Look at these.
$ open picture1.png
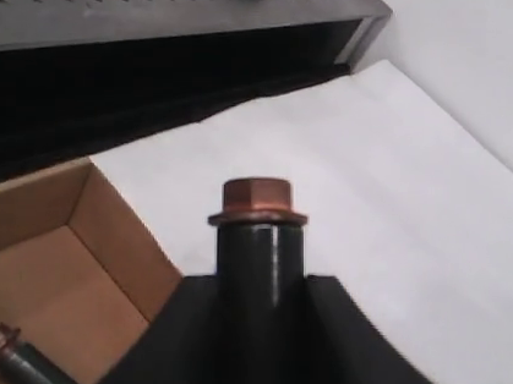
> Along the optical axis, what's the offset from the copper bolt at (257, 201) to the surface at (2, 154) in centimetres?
The surface at (2, 154) sits 24.0 cm further back.
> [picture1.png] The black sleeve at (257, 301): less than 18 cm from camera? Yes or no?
Yes.
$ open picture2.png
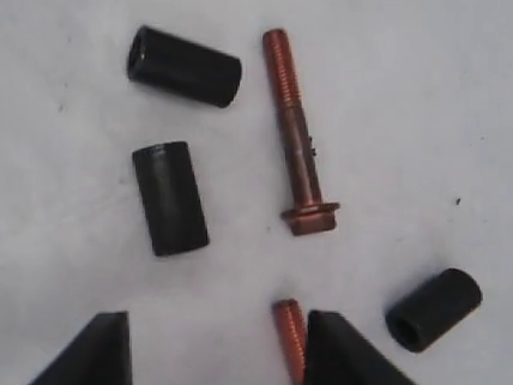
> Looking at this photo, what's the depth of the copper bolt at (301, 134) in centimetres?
About 19.6 cm from the camera.
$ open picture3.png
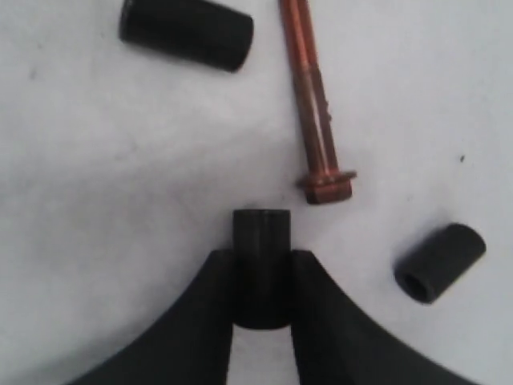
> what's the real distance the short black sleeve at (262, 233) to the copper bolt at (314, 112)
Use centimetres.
Best guess: 4.0 cm.
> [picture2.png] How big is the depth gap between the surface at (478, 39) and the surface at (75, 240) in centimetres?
Something like 8.5 cm.
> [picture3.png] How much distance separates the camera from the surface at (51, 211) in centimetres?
Roughly 9.9 cm.
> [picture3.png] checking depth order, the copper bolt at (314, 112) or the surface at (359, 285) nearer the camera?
That would be the copper bolt at (314, 112).
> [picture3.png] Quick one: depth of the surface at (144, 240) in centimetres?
10.9 cm or so.
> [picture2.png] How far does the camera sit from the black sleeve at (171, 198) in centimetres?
Depth: 16.9 cm.
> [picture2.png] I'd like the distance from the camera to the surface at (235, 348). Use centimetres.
Somewhere near 18.6 cm.
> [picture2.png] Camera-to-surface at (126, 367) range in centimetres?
Close to 10.9 cm.
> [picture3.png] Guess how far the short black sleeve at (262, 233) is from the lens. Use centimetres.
Somewhere near 11.0 cm.
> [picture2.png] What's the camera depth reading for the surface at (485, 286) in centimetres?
The surface at (485, 286) sits about 23.9 cm away.
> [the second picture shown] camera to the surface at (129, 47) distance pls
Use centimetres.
Looks like 18.0 cm.
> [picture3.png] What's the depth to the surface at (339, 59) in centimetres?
It's roughly 13.6 cm from the lens.
